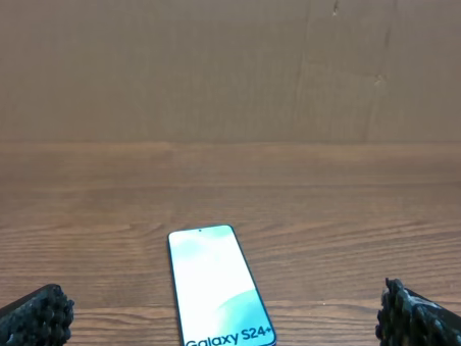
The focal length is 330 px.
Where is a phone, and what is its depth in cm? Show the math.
Pixel: (223, 320)
Endpoints: (177, 300), (256, 288)
Span in pixels = sqrt((256 - 177)**2 + (300 - 288)**2) = 80 px
True span ~ 7.3 cm
Depth = focal length * true span / span in pixels = 330 * 7.3 / 80 = 30.1 cm
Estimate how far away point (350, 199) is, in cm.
46.2
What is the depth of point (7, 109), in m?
0.579
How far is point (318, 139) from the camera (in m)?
0.637
